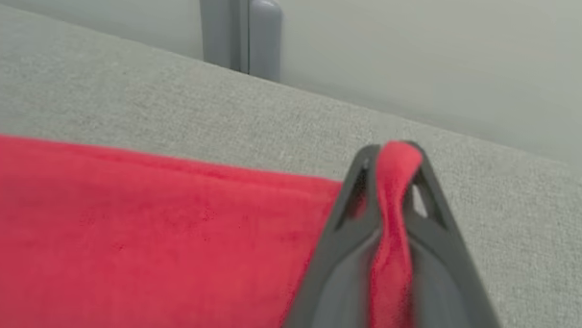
the surface at [424, 98] vs the surface at [6, 92] closest: The surface at [6, 92]
farther item, the surface at [516, 262] vs the surface at [401, 69]: The surface at [401, 69]
range to the surface at [332, 112]: 307 millimetres
camera depth of the surface at [102, 46]: 324 millimetres
the surface at [205, 102] to the surface at [332, 112] dist: 79 millimetres
